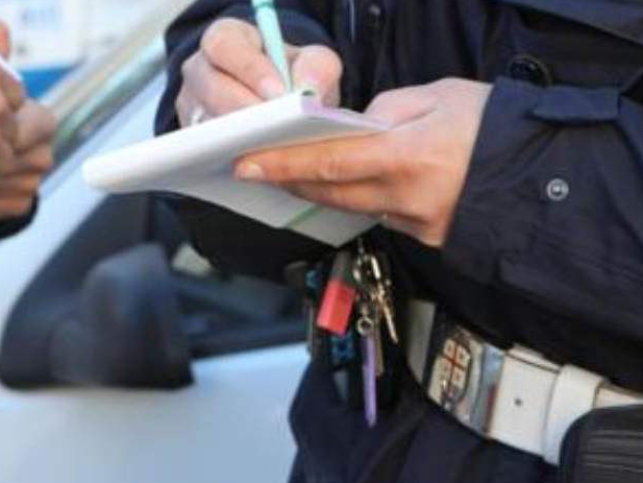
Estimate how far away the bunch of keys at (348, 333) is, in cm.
238.3
